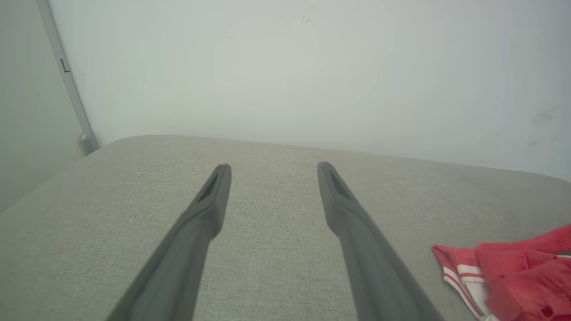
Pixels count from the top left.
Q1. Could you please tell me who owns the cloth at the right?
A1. Sorry, the photo can't show that.

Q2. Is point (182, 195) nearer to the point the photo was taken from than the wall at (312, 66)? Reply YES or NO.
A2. YES

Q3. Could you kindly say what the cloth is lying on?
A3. The cloth is lying on a grey, textured surface.

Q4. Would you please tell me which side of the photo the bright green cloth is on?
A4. It's on the right, but it's red and white, not green.

